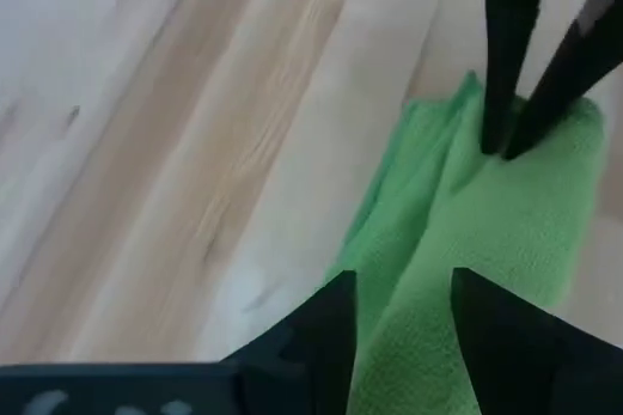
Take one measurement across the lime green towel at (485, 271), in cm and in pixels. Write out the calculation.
Actual span ~ 8.4 cm
Edge pixels: (358, 214), (554, 303)
Span in pixels = sqrt((554 - 358)**2 + (303 - 214)**2) = 215 px
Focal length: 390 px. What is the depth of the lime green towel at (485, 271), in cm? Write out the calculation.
Distance from the camera = focal length * actual span / span in pixels = 390 * 8.4 / 215 = 15.2 cm
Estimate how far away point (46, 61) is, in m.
0.19
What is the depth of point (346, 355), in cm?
8.3
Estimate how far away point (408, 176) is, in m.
0.17
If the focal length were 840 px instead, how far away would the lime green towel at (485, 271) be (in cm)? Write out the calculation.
Distance from the camera = focal length * actual span / span in pixels = 840 * 8.4 / 215 = 32.8 cm
